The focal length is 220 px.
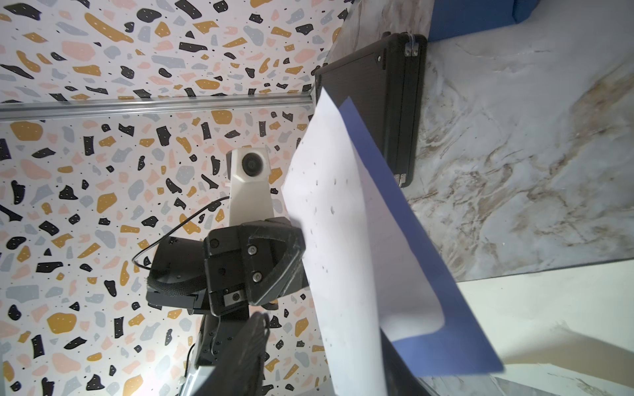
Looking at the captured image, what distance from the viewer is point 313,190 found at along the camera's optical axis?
0.133 meters

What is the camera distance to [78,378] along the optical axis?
0.612 metres

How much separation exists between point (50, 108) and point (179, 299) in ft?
2.442

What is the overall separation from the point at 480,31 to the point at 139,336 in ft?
3.215

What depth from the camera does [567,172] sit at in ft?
0.642

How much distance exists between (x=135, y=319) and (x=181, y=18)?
75.1cm

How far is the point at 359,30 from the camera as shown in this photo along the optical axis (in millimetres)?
453

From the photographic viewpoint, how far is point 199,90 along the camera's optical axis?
679mm

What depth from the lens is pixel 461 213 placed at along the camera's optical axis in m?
0.298

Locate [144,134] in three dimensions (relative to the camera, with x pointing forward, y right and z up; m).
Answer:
(0.685, -0.518, 0.179)

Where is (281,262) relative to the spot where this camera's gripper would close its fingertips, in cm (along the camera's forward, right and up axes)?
(6.4, -2.3, 0.6)

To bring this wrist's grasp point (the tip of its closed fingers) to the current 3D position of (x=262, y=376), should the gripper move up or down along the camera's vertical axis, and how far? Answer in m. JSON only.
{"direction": "down", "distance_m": 0.018}

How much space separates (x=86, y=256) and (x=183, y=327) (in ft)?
1.100

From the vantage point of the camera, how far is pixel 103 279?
0.645 metres

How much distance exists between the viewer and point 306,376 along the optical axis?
765 mm

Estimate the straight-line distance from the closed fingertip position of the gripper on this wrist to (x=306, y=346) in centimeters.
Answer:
80.7

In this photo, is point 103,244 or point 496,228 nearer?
point 496,228

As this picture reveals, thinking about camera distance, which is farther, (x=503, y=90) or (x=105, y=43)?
(x=105, y=43)

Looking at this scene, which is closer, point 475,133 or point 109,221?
point 475,133

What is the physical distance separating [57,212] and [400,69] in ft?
3.014

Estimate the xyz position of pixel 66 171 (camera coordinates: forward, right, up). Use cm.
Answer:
(62.9, -69.6, 6.6)

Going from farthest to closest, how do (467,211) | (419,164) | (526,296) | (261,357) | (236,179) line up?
(419,164) > (467,211) > (526,296) > (236,179) > (261,357)

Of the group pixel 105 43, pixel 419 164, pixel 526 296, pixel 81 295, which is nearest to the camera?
pixel 526 296

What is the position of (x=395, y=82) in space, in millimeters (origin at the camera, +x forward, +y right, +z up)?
(307, 115, 147)

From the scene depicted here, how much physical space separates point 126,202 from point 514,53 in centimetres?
89.3

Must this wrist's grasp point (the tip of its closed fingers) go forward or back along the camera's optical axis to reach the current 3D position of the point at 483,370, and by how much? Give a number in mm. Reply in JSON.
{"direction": "back", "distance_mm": 23}

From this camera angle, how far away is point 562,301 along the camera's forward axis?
0.691 ft
